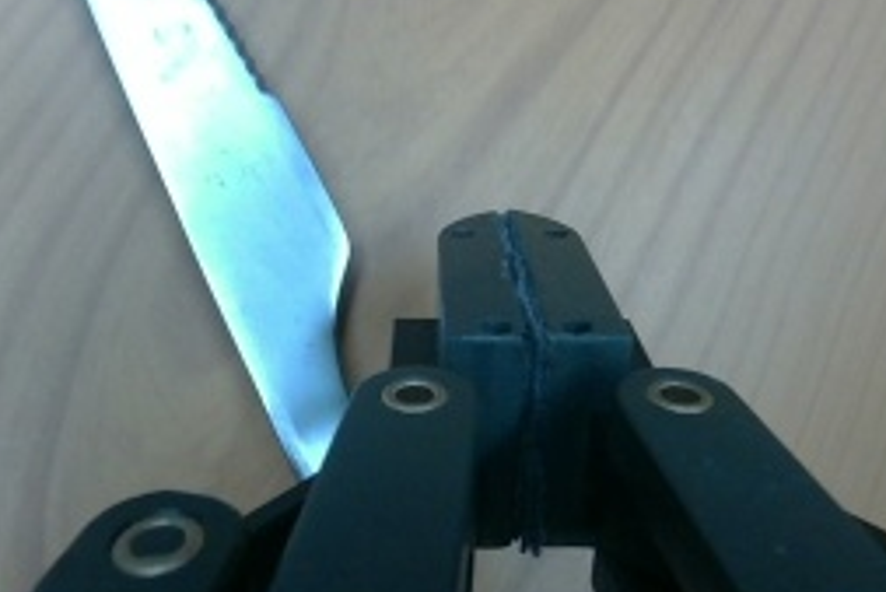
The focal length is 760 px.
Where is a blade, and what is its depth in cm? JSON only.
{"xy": [215, 152], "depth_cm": 11.7}
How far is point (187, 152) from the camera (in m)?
0.116
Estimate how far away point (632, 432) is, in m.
0.070
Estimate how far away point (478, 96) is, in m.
0.125
